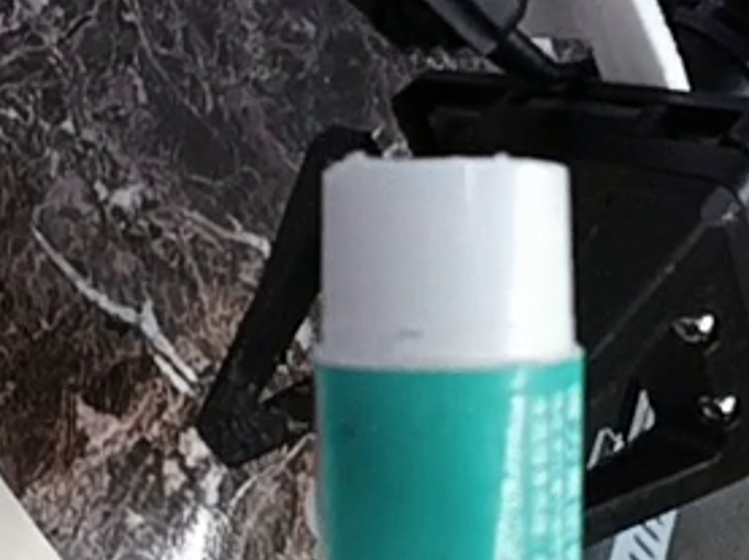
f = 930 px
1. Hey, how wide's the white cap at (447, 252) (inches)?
0.8 in
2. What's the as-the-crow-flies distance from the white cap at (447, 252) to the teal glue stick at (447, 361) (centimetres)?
0.8 cm
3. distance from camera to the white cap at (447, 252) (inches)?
2.8 in
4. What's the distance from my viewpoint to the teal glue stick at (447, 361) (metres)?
0.069 m
